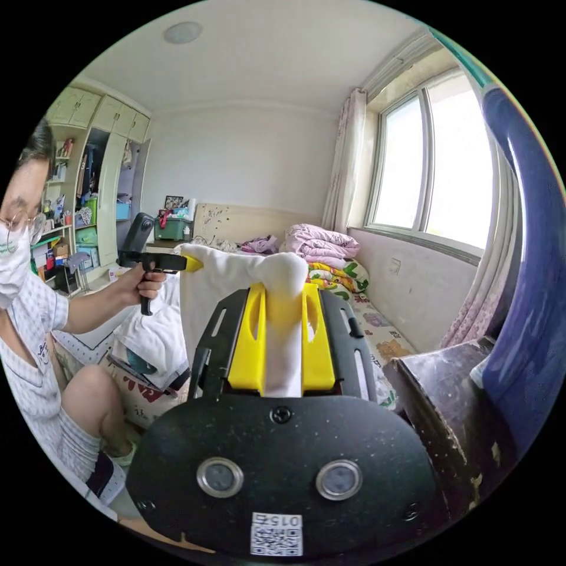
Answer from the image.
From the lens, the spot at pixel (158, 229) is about 7.3 feet away.
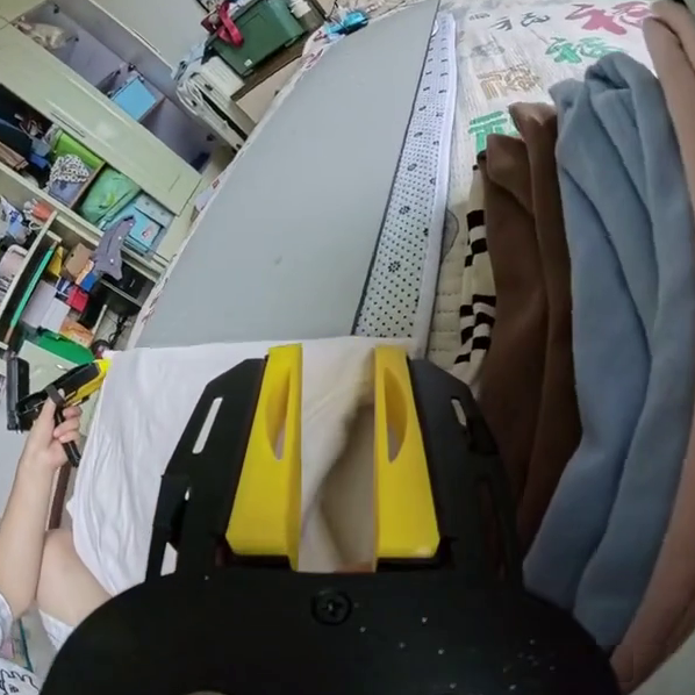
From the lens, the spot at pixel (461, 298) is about 0.8 feet away.
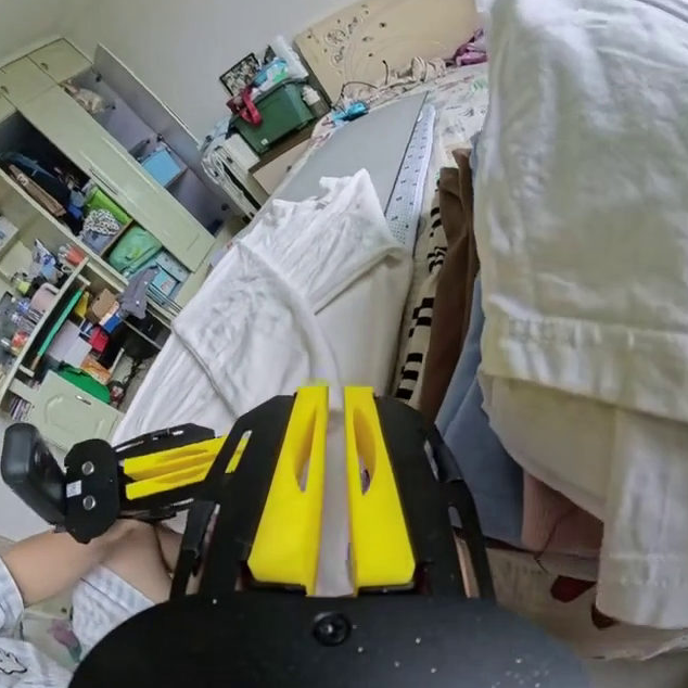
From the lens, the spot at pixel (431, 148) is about 2.0 feet away.
